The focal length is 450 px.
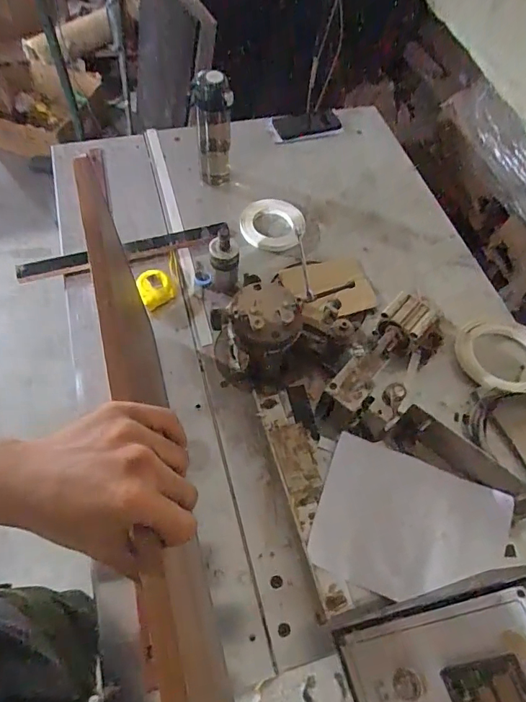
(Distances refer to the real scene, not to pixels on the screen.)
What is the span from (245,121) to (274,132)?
8.1 cm

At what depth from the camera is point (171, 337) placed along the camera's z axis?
2.791 ft

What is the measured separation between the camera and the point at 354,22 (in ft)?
7.48

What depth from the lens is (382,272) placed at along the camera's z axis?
0.99 m

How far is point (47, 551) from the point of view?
156.1 centimetres

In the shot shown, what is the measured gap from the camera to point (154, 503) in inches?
11.63

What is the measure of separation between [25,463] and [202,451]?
453 millimetres

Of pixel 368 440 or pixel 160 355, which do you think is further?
pixel 160 355

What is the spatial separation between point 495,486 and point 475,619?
30.5 centimetres

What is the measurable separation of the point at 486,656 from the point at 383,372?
477 millimetres

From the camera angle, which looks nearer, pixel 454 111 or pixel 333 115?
pixel 333 115

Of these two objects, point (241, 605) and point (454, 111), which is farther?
point (454, 111)

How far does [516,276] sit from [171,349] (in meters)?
1.42

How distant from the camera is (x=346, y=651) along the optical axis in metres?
0.50

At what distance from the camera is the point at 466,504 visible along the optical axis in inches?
27.62

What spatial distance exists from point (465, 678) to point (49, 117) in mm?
2649

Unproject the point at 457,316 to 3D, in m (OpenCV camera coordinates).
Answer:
(0.430, -0.075, 1.003)

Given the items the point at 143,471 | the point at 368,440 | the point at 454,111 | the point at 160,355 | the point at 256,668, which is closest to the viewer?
the point at 143,471

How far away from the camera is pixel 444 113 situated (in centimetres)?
210.5

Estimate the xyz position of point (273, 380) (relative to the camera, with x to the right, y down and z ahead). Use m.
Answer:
(0.019, 0.052, 0.810)

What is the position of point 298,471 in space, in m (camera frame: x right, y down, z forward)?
(0.054, 0.183, 0.693)

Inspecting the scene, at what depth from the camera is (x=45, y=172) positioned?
2.10 m

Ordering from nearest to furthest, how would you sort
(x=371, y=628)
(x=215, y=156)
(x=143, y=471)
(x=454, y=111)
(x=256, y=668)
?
(x=143, y=471)
(x=371, y=628)
(x=256, y=668)
(x=215, y=156)
(x=454, y=111)
